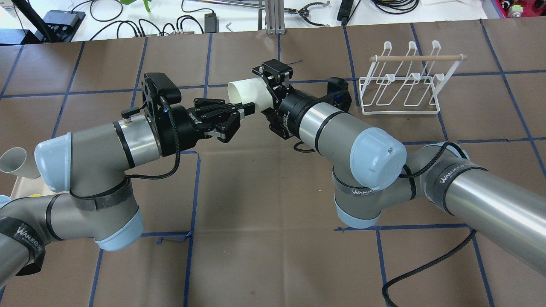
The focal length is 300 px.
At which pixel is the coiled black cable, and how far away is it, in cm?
(392, 7), 120.6 cm
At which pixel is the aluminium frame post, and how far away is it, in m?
(274, 23), 1.027 m
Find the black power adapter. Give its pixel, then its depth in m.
(210, 21), 1.216 m
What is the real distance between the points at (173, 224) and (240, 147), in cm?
28.2
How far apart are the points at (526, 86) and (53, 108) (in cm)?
152.3
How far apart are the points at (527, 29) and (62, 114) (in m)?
1.600
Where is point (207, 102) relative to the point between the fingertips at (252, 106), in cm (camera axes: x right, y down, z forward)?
-8.0, -0.5, -1.5
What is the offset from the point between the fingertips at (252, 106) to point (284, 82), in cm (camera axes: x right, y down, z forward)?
5.9, -3.6, -4.5
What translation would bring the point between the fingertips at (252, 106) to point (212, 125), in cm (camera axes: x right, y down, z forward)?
-6.0, 4.2, -7.1
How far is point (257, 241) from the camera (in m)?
0.776
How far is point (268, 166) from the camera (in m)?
0.861
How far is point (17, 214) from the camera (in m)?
0.434
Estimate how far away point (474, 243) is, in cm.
74.4
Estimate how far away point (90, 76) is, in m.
1.042
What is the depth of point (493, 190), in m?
0.361
